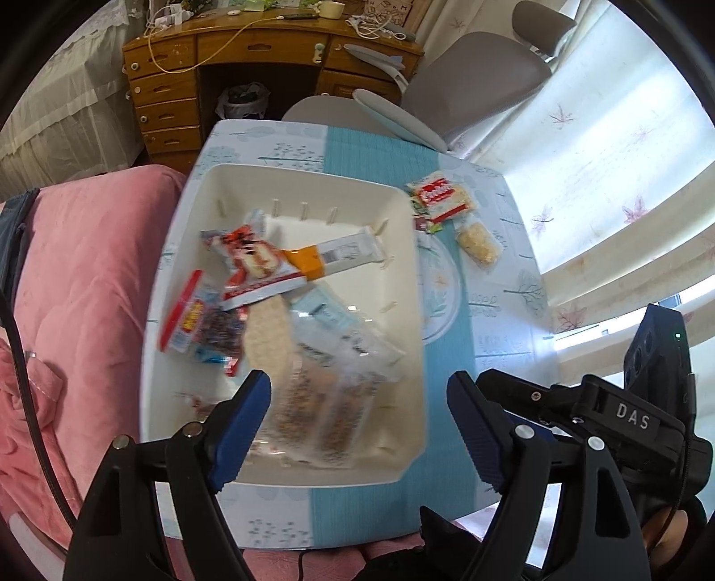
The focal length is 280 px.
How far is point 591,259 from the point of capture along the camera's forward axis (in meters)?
0.353

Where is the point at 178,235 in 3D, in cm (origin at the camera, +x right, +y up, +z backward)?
(-24.4, 9.3, -31.2)

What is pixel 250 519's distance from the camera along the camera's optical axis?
0.741 ft

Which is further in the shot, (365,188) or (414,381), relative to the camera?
(365,188)

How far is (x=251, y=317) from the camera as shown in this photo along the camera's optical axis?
282 mm

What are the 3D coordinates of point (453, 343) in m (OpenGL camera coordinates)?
(0.137, -0.057, -0.371)

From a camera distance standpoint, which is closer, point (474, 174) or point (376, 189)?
point (376, 189)

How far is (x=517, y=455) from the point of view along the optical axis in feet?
0.211

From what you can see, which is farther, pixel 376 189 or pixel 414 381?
pixel 376 189

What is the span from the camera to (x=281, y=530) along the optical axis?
23.0 cm

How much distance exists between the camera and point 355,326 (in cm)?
28.9

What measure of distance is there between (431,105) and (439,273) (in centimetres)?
60.9

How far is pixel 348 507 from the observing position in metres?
0.261

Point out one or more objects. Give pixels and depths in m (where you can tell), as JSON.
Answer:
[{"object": "grey chair", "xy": [474, 81], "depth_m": 0.500}, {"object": "wooden desk", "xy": [238, 53]}, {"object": "red-edged pack", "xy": [192, 324], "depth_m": 0.227}, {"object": "cream plastic bin", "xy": [286, 177], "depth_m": 0.293}, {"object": "red Cookie pack", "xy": [440, 199], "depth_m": 0.407}, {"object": "pink quilt", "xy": [76, 291]}]

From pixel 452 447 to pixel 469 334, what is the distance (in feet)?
0.541

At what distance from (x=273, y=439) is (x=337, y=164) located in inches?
16.31

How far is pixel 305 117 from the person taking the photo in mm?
736

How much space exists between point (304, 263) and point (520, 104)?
56.2 centimetres
